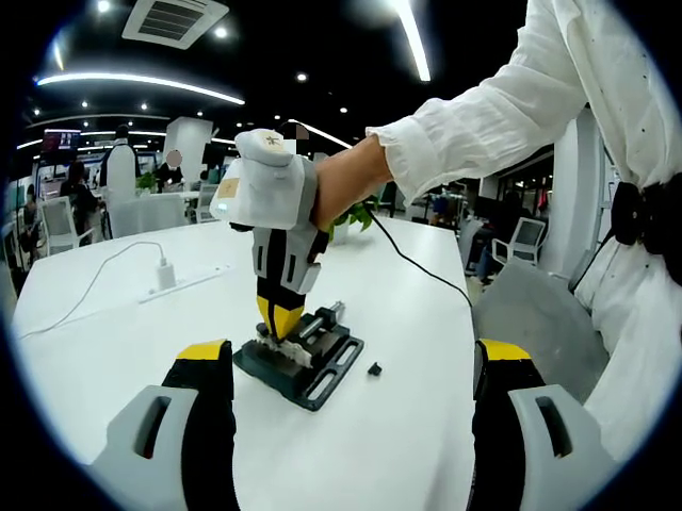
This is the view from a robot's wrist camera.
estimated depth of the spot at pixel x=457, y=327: 15.6 in
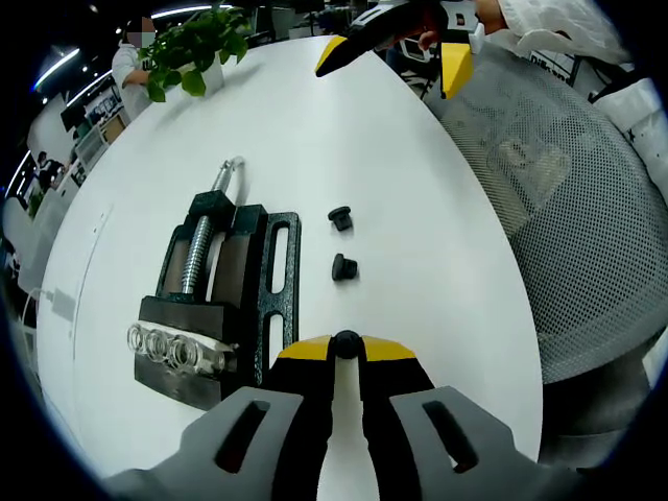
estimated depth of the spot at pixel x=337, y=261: 5.9 in
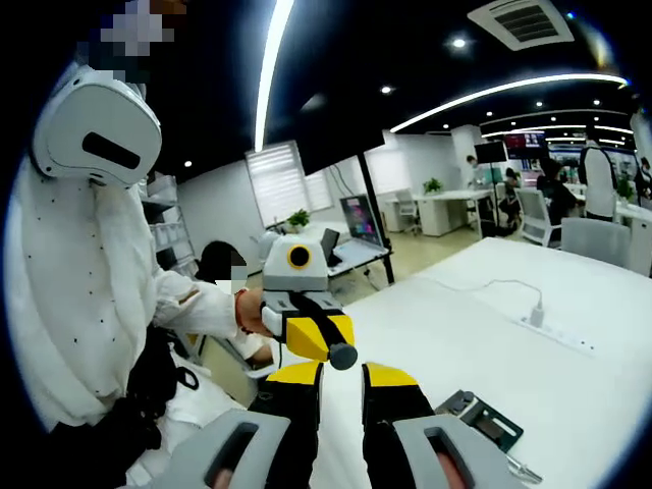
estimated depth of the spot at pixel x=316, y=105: 33.8 in
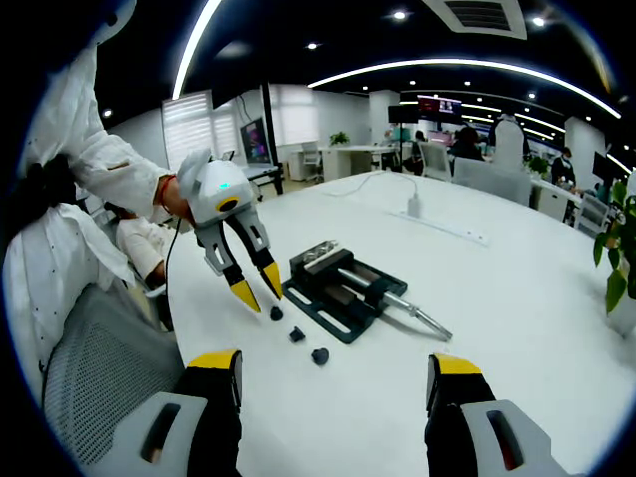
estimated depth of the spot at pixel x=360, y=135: 240.5 in
